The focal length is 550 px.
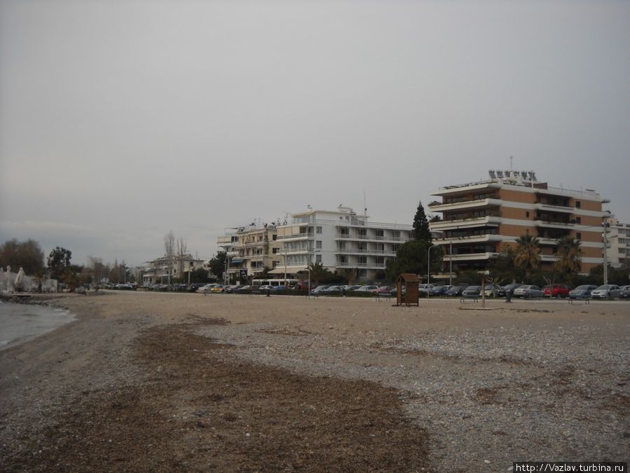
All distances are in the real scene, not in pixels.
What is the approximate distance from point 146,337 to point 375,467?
61.6ft

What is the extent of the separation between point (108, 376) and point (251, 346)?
527cm

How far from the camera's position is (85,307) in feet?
190

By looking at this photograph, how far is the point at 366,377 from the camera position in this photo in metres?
12.5

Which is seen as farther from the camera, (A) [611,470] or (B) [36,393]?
(B) [36,393]

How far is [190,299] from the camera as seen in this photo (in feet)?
210

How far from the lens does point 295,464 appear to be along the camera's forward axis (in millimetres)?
7266

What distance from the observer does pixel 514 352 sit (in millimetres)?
15328

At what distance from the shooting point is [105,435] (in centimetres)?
899

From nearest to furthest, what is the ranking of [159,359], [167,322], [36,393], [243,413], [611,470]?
[611,470], [243,413], [36,393], [159,359], [167,322]

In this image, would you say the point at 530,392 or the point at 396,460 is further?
the point at 530,392

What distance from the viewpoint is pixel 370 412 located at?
9.47 meters

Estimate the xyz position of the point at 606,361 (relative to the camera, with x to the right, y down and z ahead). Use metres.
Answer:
(6.91, 2.97, 13.05)

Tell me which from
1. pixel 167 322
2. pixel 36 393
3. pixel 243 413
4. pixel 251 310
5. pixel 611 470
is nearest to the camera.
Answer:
pixel 611 470

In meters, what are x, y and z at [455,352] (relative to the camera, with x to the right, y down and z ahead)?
(4.00, 3.30, 15.74)

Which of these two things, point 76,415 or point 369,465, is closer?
point 369,465

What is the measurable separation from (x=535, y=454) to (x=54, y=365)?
15.5 metres

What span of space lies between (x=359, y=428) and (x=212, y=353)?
9.56 meters

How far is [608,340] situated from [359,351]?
7.85 metres

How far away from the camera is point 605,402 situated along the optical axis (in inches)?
370

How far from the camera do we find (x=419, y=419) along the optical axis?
897 cm

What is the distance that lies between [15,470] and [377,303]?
41883mm

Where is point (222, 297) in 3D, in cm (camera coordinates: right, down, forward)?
(-1167, 769, 6950)
